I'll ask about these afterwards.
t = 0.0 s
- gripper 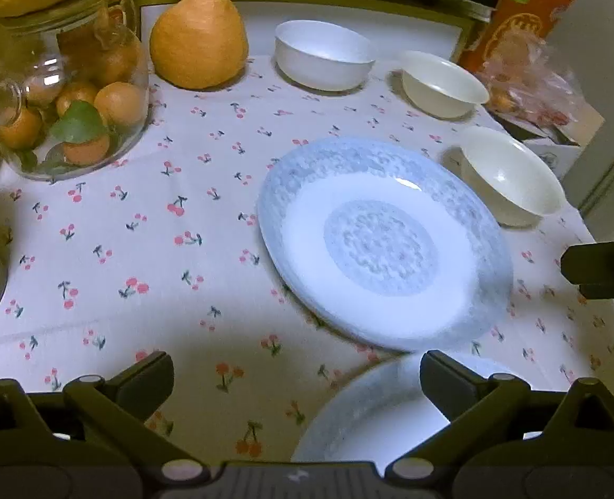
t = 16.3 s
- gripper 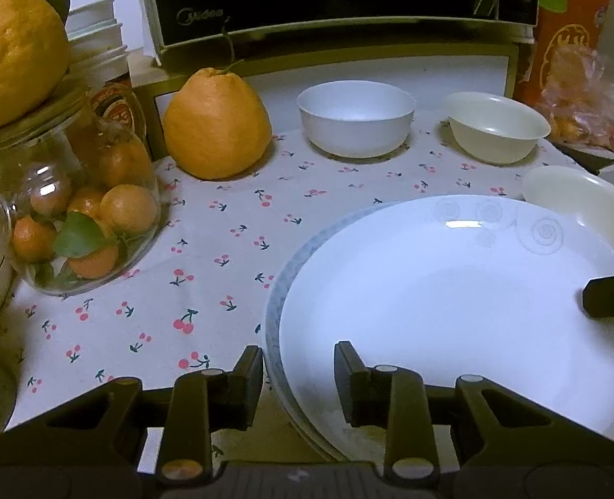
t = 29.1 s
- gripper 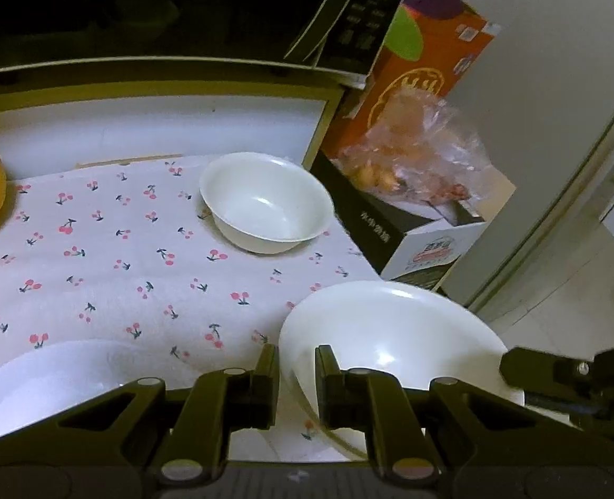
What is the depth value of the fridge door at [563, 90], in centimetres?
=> It's about 53.1 centimetres away.
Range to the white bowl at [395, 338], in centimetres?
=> Estimated at 20.7 centimetres.
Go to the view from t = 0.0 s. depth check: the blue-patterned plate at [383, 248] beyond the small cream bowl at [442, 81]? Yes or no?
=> No
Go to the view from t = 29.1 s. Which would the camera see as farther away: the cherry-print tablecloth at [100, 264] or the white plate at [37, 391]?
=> The cherry-print tablecloth is more distant.
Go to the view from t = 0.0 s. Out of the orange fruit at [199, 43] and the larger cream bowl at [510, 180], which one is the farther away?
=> The larger cream bowl is the farther one.
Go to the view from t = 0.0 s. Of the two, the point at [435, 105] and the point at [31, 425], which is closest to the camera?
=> The point at [31, 425], it seems.
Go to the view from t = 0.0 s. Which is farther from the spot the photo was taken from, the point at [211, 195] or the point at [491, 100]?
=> The point at [491, 100], by depth.
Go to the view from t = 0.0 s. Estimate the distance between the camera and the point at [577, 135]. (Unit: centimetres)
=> I'd estimate 69.8 centimetres.
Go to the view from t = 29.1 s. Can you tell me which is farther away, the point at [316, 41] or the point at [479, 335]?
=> The point at [316, 41] is farther.
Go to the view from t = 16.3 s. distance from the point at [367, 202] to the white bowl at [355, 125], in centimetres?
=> ~6.5 centimetres
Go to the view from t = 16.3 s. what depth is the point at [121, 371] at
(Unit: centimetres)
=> It's about 19.3 centimetres away.
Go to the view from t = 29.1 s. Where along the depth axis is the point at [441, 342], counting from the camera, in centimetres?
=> About 19.6 centimetres.
